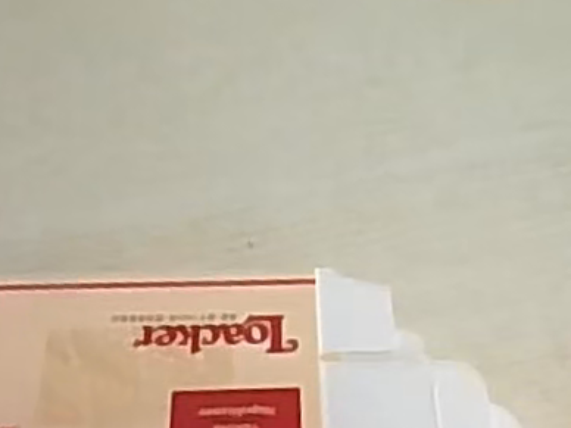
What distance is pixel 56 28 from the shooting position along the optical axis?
46.5 centimetres

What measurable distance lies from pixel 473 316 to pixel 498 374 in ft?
0.078

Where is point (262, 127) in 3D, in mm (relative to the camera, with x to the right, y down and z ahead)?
(-10, -38, 432)

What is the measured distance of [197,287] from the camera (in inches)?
12.35

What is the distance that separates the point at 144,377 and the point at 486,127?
0.670 ft

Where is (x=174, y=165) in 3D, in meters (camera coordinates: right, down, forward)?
(-0.047, -0.021, 0.420)

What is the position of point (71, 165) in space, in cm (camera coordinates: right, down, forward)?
(-8.9, -2.1, 41.8)

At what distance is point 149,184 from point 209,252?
0.046 meters

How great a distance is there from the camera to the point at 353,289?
31.0 centimetres

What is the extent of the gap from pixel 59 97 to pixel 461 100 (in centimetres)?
17.8

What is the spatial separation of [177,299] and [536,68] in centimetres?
22.2

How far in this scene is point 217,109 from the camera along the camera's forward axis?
43.6 cm

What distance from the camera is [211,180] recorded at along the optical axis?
1.362 feet

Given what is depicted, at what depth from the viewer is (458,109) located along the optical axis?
433 mm

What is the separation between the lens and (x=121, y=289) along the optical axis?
31.1 cm

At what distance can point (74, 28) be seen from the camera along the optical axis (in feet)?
1.524

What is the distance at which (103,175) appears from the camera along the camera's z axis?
1.364ft

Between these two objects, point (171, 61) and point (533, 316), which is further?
point (171, 61)

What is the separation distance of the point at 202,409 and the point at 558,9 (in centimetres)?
28.2
